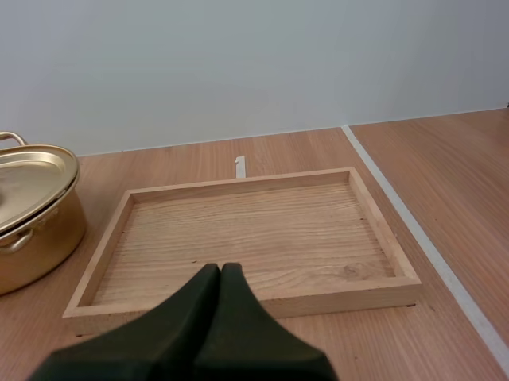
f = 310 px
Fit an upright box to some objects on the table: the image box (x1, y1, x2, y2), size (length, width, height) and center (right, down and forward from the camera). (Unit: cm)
1. wooden tray: [64, 167, 422, 334], [25.7, 16.1, 2.4], [-1.3, 4.5, 28.8] cm

